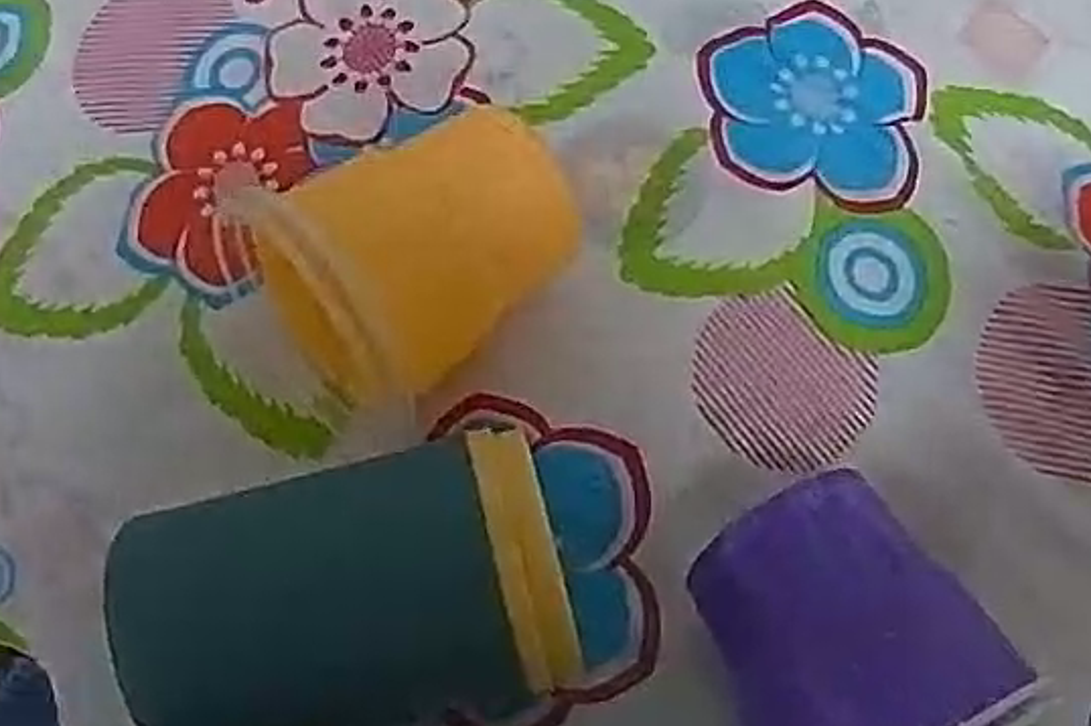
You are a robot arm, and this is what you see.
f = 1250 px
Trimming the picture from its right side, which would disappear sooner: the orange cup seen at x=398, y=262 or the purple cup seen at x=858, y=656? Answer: the purple cup
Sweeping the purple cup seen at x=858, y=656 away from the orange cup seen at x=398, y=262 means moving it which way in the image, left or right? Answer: right
